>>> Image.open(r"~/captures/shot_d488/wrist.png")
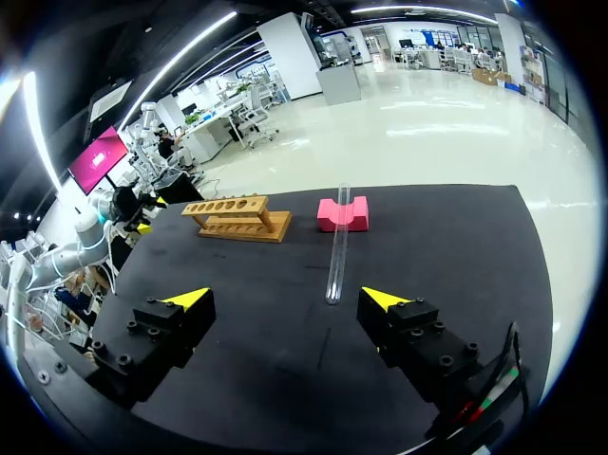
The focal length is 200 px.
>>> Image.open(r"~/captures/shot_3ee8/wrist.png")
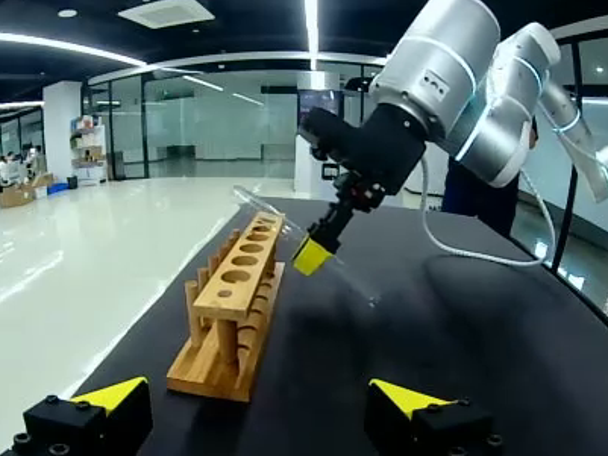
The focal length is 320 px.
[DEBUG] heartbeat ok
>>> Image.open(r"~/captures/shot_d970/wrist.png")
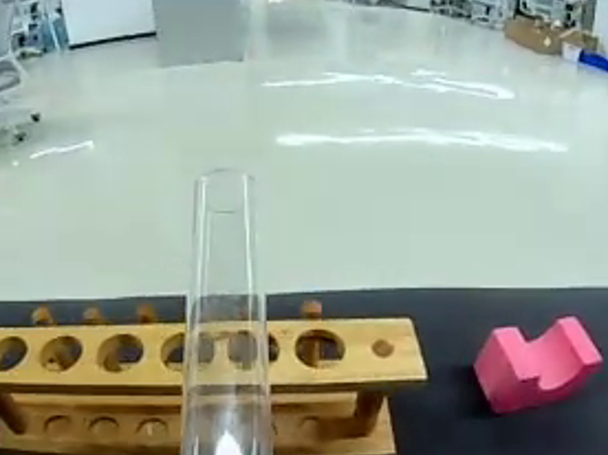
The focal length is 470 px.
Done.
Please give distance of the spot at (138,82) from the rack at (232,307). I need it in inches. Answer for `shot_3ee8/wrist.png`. Approximately 276.7 inches.
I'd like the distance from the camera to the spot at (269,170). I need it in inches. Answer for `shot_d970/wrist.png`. The depth is 86.4 inches.
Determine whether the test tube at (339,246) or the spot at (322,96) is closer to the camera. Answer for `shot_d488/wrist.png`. That's the test tube at (339,246).
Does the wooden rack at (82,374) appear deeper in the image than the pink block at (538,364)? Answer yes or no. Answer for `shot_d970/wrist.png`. no
